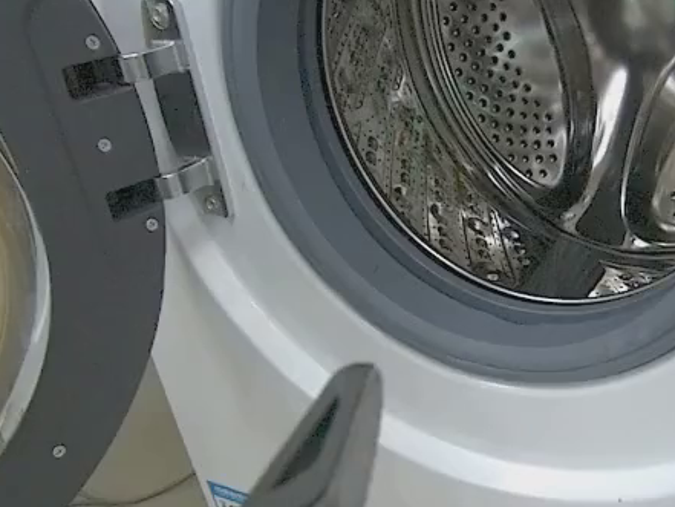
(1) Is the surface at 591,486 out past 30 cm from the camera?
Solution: Yes.
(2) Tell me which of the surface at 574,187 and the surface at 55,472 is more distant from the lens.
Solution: The surface at 574,187.
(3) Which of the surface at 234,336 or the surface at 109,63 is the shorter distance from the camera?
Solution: The surface at 109,63.
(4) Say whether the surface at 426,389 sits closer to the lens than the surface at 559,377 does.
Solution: No.
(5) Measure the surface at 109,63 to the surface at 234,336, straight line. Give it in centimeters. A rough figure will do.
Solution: 20 cm.
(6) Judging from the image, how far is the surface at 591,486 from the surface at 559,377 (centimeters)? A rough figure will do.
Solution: 8 cm.
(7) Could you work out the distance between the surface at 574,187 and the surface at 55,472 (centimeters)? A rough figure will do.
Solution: 56 cm.
